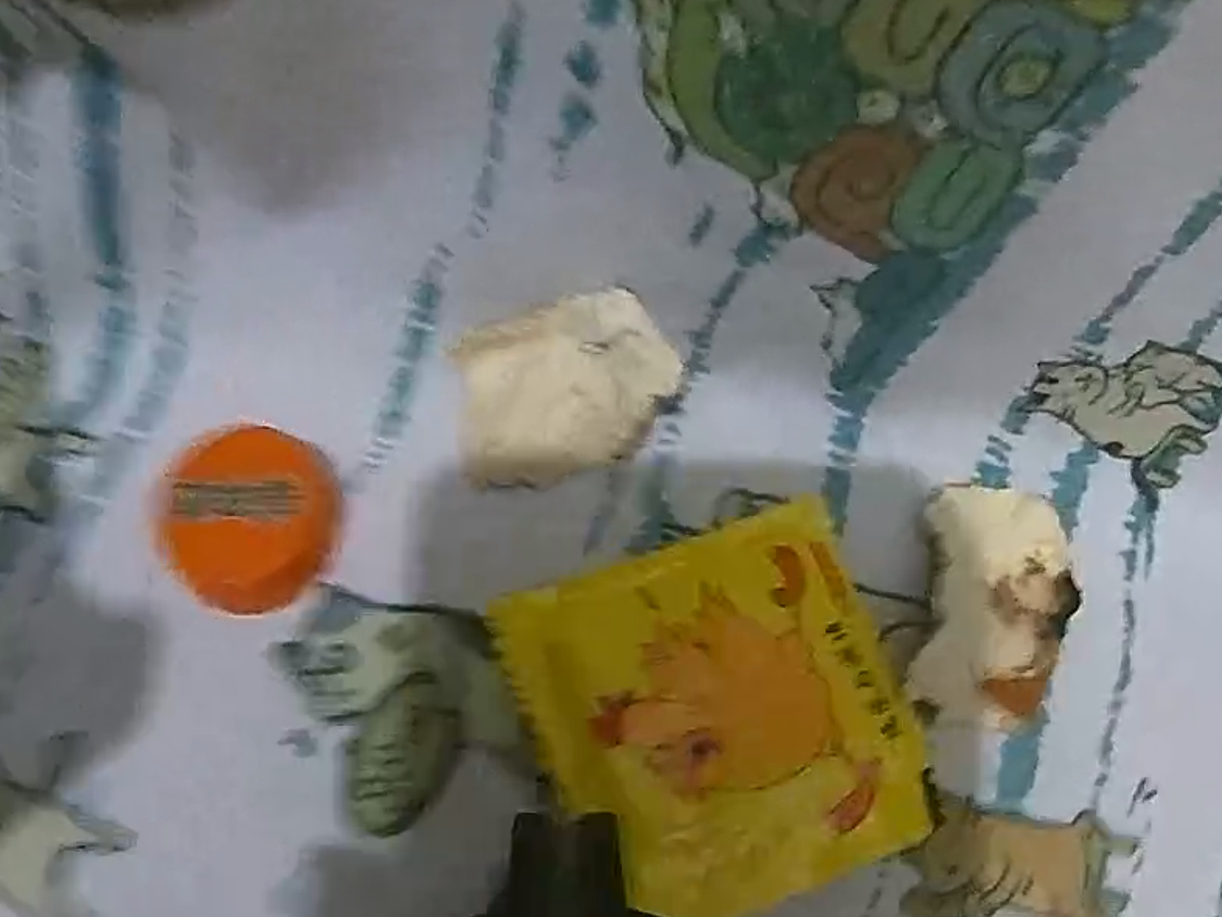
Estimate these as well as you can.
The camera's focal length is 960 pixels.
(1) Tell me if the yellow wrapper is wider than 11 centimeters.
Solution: No.
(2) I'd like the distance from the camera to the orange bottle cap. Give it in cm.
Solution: 13.4
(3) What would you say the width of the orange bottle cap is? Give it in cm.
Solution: 2.7
